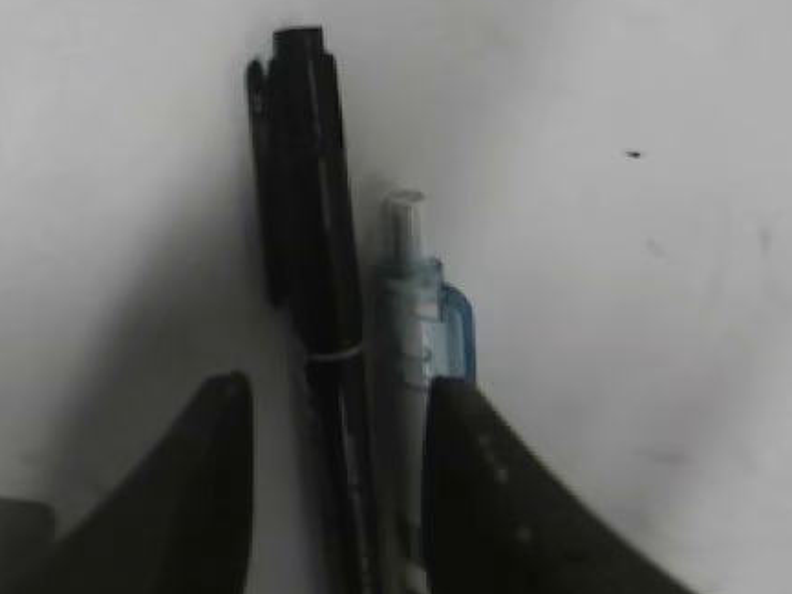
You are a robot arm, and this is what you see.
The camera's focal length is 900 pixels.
- Along the direction of approach, how far does the black pen lie ahead of the tips?
- 0.024m
- Work out how much the end effector should move sideways and vertically to point at the black pen.
- 0.005m left, 0.036m up
